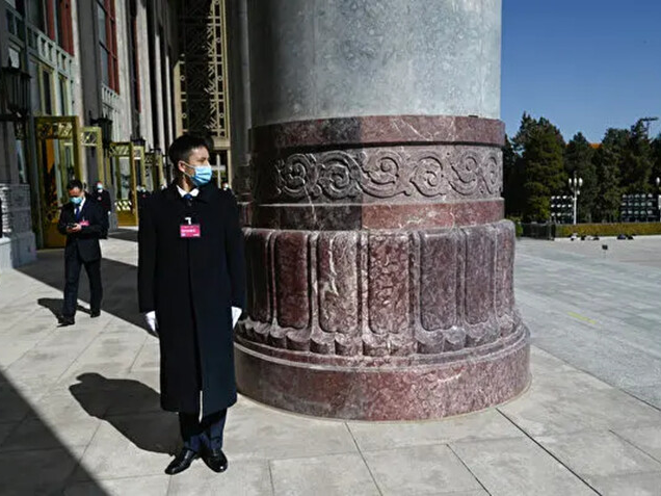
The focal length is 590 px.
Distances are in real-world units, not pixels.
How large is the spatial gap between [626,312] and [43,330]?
8.18 meters

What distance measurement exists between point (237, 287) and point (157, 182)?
33.5 meters

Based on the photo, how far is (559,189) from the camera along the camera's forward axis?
4879cm

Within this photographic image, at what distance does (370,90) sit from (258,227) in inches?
55.3

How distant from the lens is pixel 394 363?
4194 mm

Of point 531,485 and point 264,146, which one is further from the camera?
point 264,146

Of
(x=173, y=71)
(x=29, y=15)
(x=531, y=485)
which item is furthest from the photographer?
(x=173, y=71)

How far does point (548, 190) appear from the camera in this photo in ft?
157

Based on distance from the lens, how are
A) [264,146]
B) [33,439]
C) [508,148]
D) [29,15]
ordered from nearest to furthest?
[33,439]
[264,146]
[29,15]
[508,148]

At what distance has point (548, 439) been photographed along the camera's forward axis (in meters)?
3.76

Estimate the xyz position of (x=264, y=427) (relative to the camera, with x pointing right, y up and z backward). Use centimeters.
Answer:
(-45, -124, -405)

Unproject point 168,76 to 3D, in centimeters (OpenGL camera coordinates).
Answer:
(-1273, 1350, -4641)

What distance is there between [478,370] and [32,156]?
15.1 metres

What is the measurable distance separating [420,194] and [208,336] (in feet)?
6.12

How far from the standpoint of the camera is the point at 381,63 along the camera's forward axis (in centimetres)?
428

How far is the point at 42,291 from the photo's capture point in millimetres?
10021

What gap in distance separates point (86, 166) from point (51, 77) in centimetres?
373

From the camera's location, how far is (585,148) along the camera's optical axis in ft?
174

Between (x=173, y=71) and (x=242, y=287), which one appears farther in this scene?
(x=173, y=71)

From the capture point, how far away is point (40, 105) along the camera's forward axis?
673 inches

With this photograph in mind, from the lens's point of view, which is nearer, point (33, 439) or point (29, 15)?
point (33, 439)

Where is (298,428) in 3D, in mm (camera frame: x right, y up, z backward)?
(-217, -1237, -4028)

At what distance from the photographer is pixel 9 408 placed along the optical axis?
456cm
